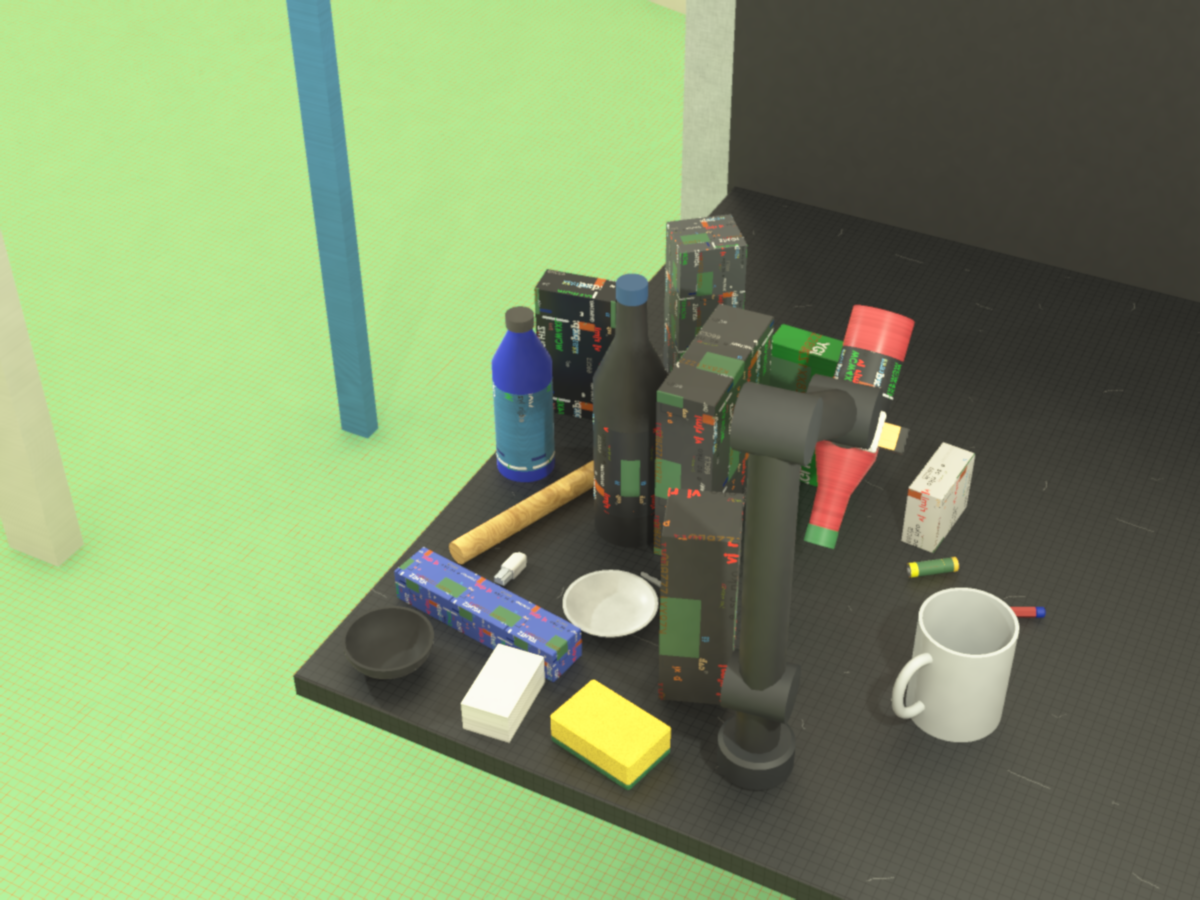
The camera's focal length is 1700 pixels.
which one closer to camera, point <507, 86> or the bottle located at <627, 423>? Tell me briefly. Pretty sure it's the bottle located at <627, 423>.
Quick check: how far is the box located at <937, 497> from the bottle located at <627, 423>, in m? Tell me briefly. Approximately 0.32 m.
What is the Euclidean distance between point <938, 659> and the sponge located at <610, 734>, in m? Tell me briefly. approx 0.30 m
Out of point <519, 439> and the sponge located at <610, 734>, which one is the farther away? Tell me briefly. Point <519, 439>.
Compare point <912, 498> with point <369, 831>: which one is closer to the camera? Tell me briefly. Should be point <912, 498>.
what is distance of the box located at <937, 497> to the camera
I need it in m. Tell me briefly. Around 1.71 m.
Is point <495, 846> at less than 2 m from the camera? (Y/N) N.
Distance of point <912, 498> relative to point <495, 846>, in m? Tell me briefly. Roughly 1.05 m in a straight line.
